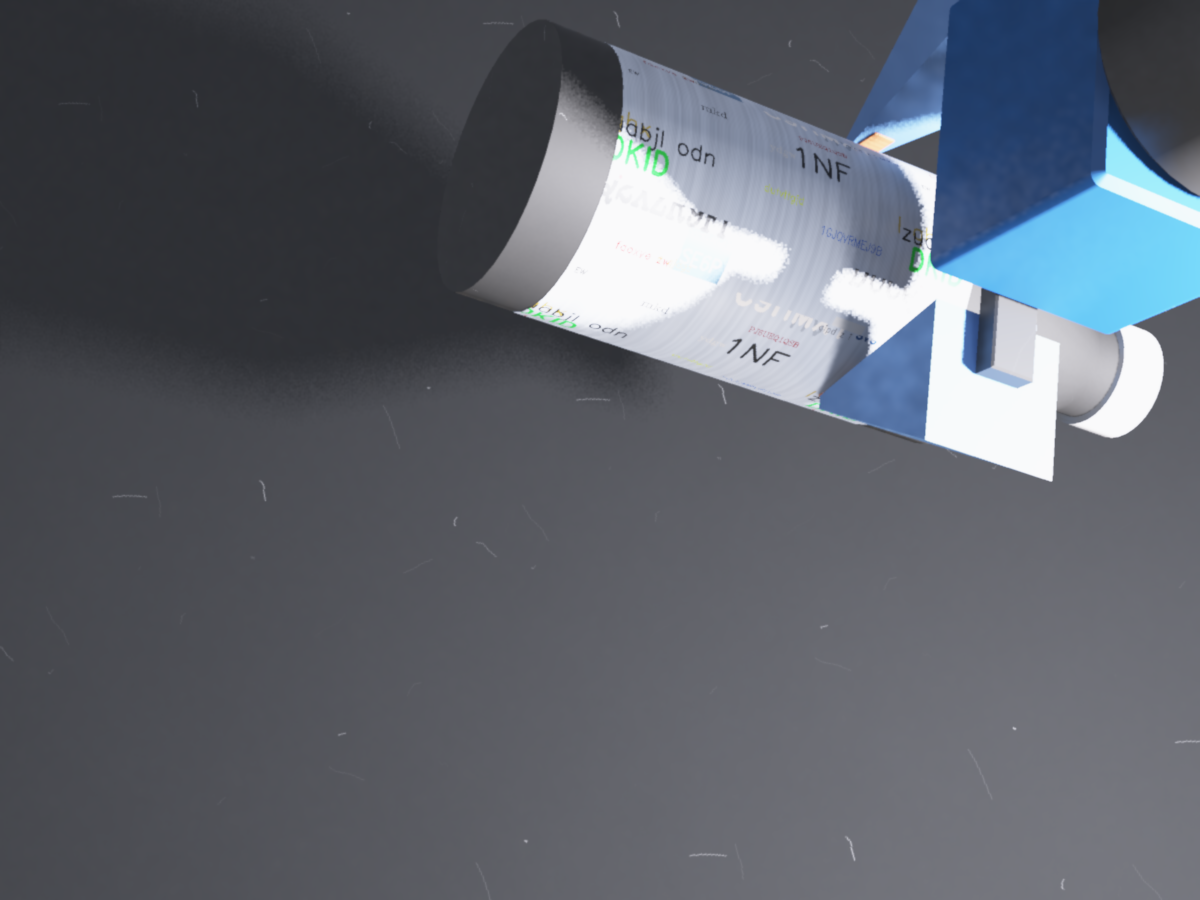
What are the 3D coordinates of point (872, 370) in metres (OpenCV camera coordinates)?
(0.060, -0.018, 0.408)

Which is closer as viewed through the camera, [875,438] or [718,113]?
[718,113]

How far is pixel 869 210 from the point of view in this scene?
422 mm

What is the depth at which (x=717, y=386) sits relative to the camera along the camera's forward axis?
735 mm

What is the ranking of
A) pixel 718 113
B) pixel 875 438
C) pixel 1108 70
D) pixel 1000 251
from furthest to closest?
pixel 875 438 → pixel 718 113 → pixel 1000 251 → pixel 1108 70

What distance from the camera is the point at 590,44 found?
1.333 ft

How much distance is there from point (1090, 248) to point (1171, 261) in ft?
0.05

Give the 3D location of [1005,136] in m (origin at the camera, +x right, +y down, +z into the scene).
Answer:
(0.079, -0.061, 0.359)

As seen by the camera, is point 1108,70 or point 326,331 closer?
point 1108,70

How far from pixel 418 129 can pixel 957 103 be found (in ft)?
1.43

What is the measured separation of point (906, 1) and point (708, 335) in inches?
17.23

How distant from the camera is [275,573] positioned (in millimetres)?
704

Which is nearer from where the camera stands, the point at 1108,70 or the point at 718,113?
the point at 1108,70

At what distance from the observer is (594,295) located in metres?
0.41

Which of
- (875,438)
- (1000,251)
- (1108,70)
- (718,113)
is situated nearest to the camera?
(1108,70)

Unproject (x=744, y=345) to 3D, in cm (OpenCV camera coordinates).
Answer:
(3.3, -2.4, 42.4)

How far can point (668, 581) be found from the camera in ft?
2.31

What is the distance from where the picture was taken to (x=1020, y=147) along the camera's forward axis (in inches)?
13.92

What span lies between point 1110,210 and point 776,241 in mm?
90

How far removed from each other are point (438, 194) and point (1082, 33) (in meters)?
0.45

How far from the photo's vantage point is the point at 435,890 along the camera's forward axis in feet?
2.16

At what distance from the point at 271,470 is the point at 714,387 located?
17.8cm

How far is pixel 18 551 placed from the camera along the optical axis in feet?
2.32
